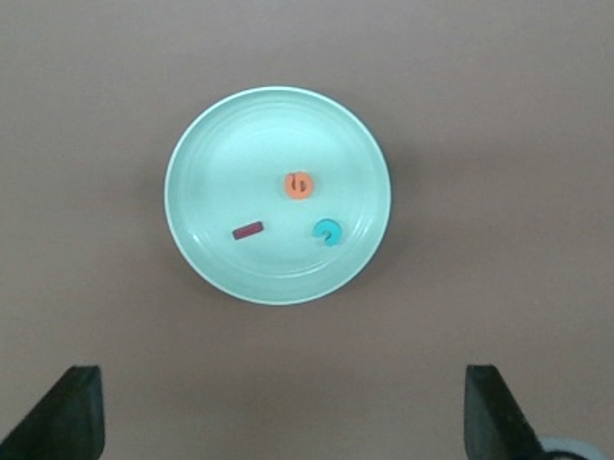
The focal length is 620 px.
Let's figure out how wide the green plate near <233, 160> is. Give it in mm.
Approximately 197 millimetres
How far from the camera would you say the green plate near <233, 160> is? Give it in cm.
Approximately 55.0 centimetres
